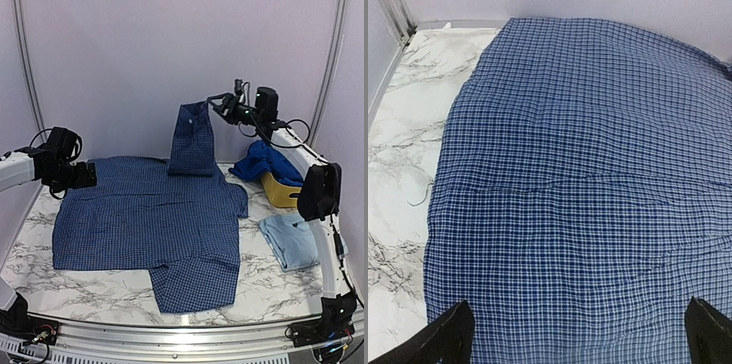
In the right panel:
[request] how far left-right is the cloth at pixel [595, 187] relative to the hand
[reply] It's 1.8 cm to the right.
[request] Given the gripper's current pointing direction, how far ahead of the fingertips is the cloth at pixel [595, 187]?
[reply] 18.5 cm.
